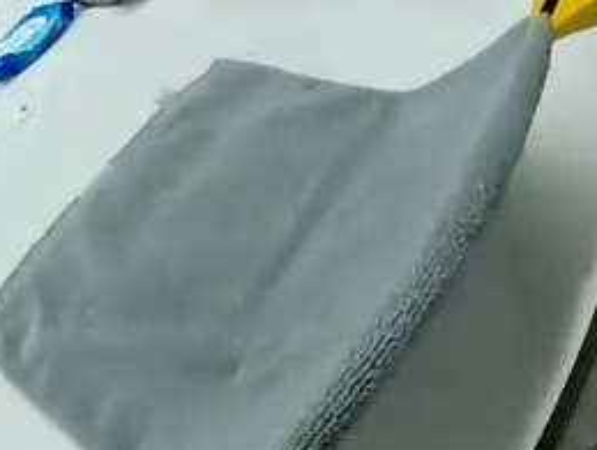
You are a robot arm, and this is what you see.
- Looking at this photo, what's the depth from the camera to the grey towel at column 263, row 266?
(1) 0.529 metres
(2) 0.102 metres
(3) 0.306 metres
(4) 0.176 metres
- 3
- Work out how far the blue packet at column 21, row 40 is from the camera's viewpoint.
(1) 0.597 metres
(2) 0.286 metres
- 1
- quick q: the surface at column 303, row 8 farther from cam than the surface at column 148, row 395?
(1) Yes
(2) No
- 1
